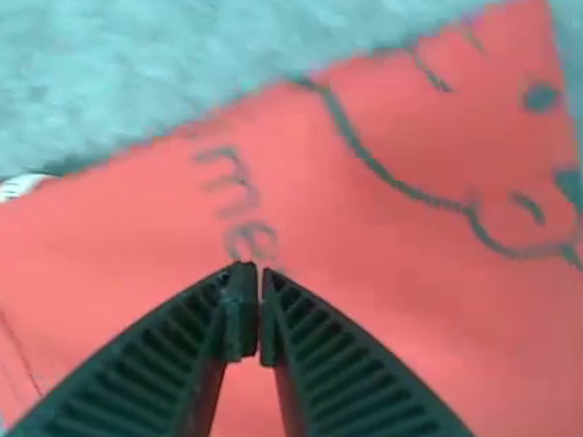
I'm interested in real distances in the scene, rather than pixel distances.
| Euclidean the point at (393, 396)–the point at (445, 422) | 1 centimetre |
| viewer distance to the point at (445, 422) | 9 centimetres |
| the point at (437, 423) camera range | 9 centimetres |
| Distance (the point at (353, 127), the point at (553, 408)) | 11 centimetres |
